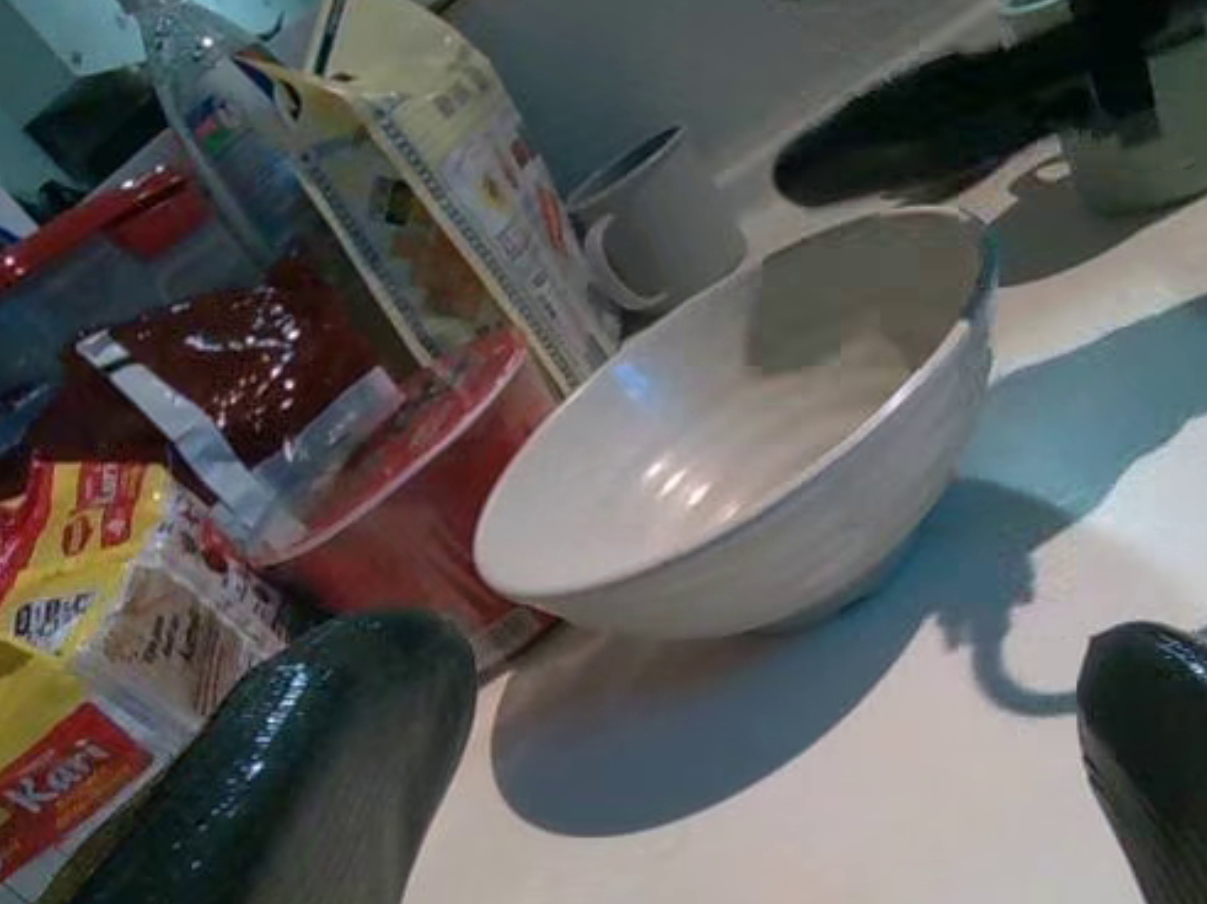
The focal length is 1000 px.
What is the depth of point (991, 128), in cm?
23.6
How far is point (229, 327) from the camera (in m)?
0.426
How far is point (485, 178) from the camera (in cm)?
49.1
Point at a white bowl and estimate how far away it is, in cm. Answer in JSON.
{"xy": [736, 477], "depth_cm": 33.8}
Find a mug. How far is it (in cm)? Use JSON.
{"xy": [660, 224], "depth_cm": 56.4}
